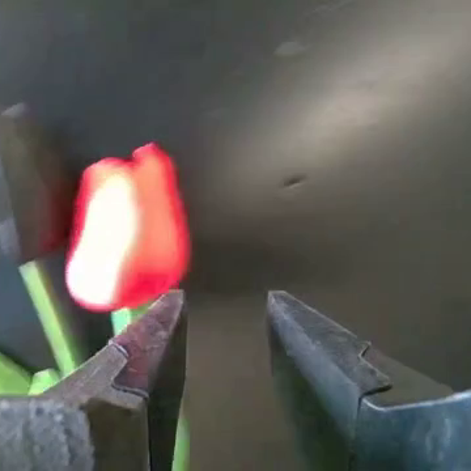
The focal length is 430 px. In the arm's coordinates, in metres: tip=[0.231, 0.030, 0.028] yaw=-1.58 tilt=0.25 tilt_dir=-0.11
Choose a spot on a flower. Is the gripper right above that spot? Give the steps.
Flower: pixel (130, 234)
Going straight down, the gripper lands at: (220, 285)
Error right in the picture ≈ -0.024 m
Error up in the picture ≈ 0.022 m
Picture right, in the arm's axes = (cos(yaw), sin(yaw)) = (cos(-1.58), sin(-1.58)) = (-0.009, -1.000)
Picture up, in the arm's axes = (-sin(yaw), cos(yaw)) = (1.000, -0.009)
Move = error right * picture right + error up * picture up = -0.024 * (-0.009, -1.000) + 0.022 * (1.000, -0.009) = (0.022, 0.024) m
New position = tip + move = (0.231, 0.030) + (0.022, 0.024) = (0.253, 0.054) m
Length of the move = sqrt(0.022^2 + 0.024^2) = 0.033 m
Lined up (within 0.02 m)? 0.033 >= 0.02, so no
